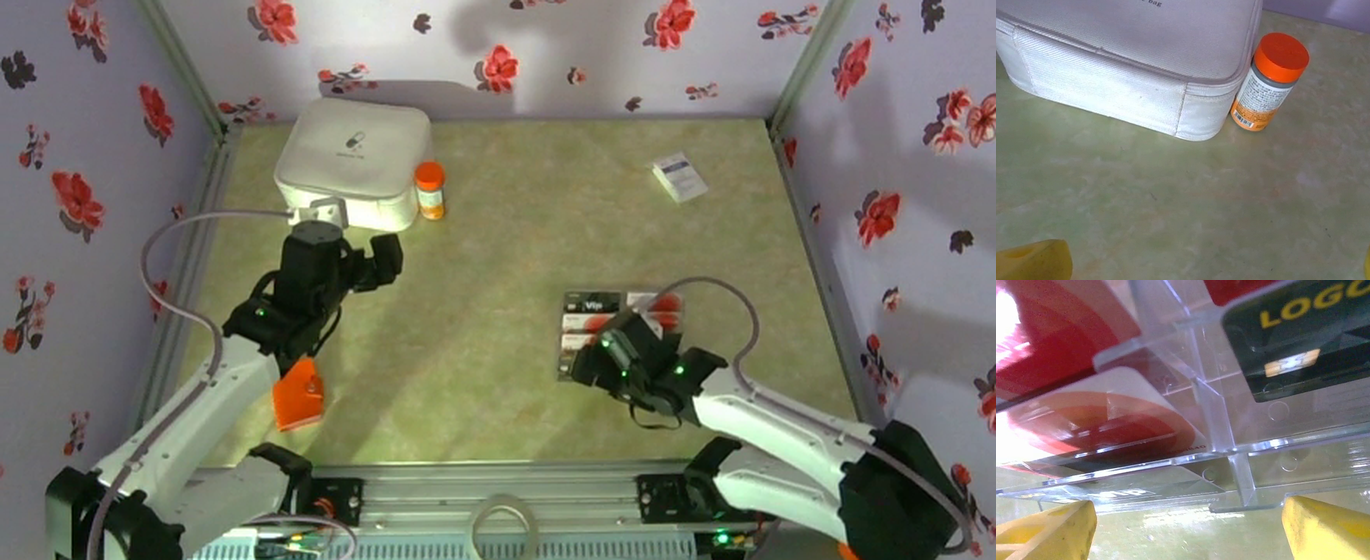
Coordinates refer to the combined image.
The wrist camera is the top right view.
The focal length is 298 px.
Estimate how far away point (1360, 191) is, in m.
0.359
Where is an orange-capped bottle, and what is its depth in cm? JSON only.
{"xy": [1268, 82], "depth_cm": 29.1}
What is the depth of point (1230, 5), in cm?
32.4
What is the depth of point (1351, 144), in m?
0.393
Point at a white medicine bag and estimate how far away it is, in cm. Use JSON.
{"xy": [1123, 47], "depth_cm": 26.6}
